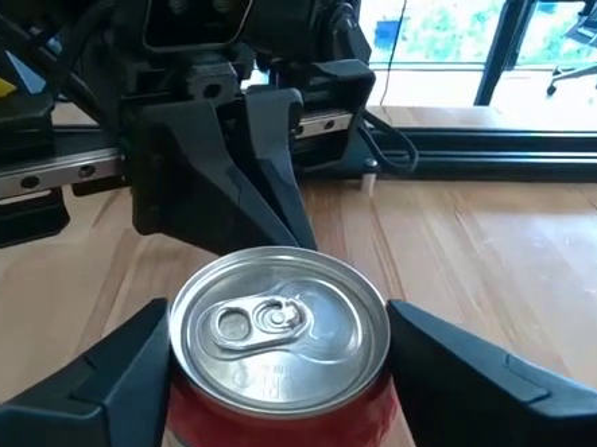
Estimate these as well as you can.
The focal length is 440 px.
gap fingertips the can near (283,405): 2.8 centimetres
